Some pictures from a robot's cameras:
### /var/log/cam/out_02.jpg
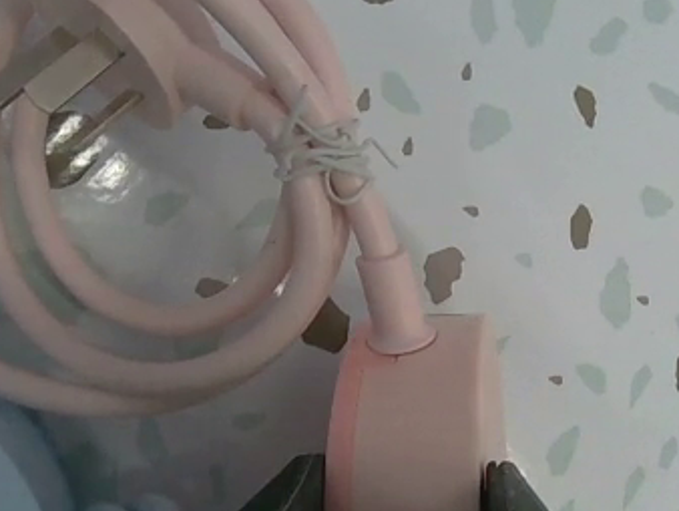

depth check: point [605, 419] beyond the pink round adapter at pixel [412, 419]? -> Yep
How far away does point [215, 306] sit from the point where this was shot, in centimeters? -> Approx. 17.4 cm
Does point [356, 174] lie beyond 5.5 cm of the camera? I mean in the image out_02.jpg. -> Yep
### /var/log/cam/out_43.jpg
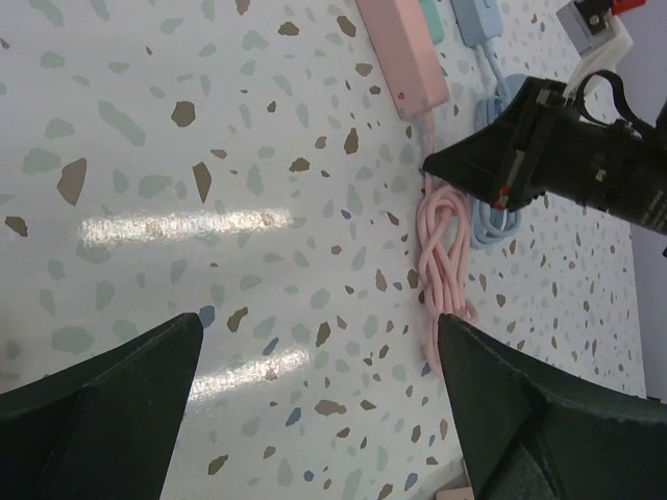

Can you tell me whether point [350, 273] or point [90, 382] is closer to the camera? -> Point [90, 382]
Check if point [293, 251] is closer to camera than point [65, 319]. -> Nope
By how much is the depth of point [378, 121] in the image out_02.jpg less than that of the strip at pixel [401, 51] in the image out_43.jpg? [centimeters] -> 13.3 cm
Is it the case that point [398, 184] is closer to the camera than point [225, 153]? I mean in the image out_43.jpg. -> Nope
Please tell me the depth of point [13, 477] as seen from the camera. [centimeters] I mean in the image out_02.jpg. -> Approx. 14.9 cm
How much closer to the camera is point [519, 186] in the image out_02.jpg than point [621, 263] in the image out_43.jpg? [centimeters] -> 45.3 cm
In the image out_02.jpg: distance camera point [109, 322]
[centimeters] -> Approx. 19.9 cm
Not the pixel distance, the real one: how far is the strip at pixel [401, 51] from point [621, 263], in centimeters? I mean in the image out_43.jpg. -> Approx. 57.7 cm
